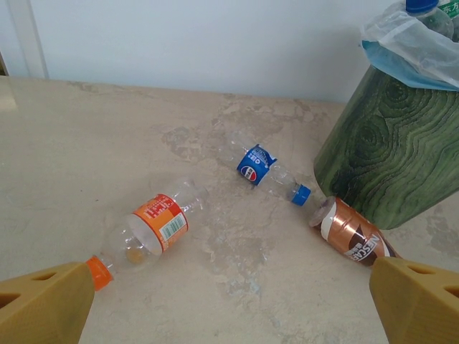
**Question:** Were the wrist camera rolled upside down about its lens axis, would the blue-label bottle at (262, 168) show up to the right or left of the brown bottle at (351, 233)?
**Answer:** Right.

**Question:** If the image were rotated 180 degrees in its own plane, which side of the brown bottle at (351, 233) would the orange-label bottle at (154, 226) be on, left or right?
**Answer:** Right.

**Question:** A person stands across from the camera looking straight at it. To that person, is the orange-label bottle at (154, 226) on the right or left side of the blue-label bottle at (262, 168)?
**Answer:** Right.

